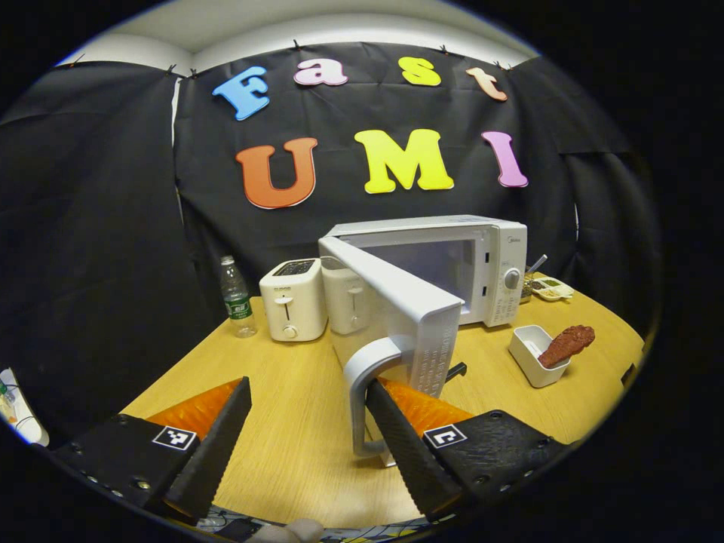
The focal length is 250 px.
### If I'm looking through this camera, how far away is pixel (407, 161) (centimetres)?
79.1 cm, roughly.

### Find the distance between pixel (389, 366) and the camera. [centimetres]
Roughly 13.4 cm from the viewpoint.

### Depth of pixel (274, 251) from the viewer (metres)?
0.805 m.

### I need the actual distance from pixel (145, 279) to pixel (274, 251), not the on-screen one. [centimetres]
roughly 47.8 cm

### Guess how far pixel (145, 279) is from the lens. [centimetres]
Looks like 54.1 cm.

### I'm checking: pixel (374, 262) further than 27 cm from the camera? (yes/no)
No

